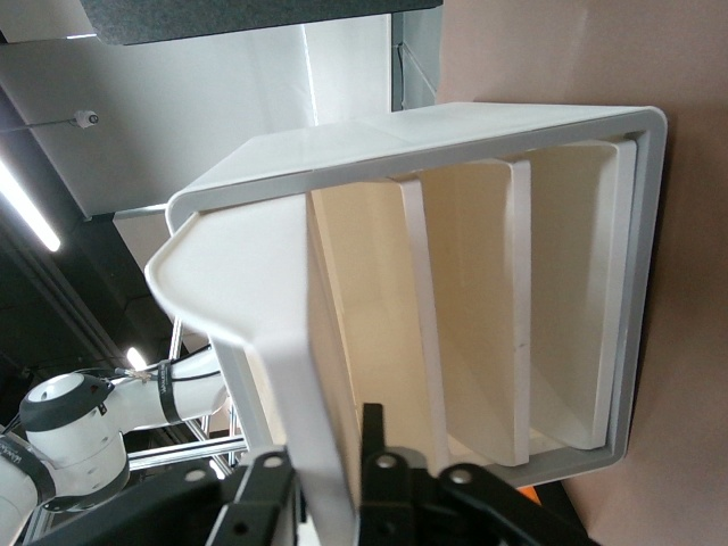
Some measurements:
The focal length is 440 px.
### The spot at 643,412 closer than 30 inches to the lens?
Yes.

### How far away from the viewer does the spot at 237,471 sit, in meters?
0.120 meters.

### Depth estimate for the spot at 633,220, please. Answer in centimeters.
28.3 centimeters.

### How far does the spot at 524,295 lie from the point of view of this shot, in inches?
11.8 inches.

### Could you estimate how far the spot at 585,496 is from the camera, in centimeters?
43.8 centimeters.

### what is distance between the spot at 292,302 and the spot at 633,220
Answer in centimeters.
25.4 centimeters.

